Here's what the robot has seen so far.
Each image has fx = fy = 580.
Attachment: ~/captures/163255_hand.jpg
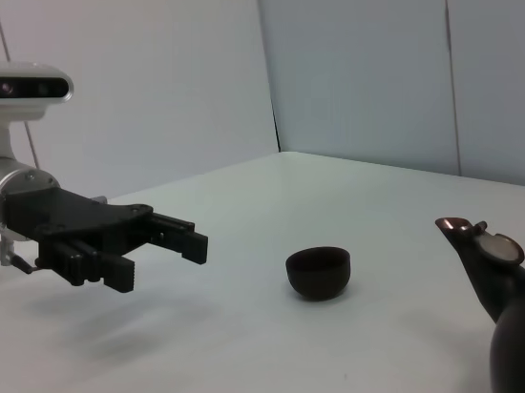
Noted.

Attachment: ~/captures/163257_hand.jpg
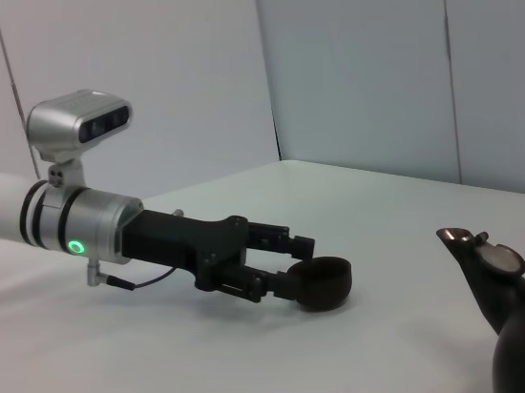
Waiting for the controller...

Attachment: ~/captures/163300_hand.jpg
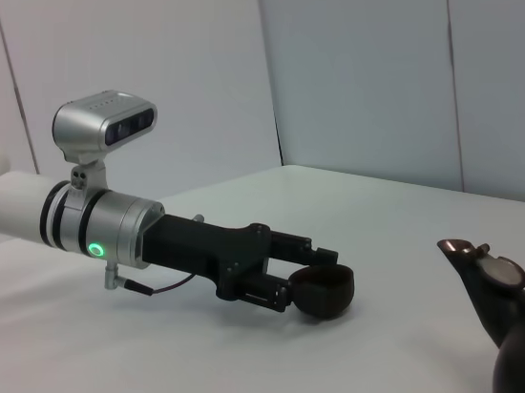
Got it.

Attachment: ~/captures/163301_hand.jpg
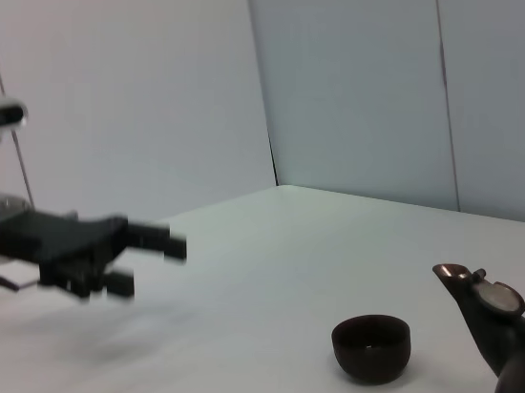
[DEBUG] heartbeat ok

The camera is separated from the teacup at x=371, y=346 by 398 mm.
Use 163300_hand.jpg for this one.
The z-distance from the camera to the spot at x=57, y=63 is 810 mm.
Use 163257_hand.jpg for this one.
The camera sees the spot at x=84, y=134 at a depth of 428 mm.
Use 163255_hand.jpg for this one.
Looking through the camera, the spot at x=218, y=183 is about 875 mm away.
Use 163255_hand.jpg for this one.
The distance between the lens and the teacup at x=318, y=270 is 471 mm.
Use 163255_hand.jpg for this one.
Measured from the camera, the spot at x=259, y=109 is 994 mm away.
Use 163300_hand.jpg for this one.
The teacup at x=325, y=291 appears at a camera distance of 431 mm.
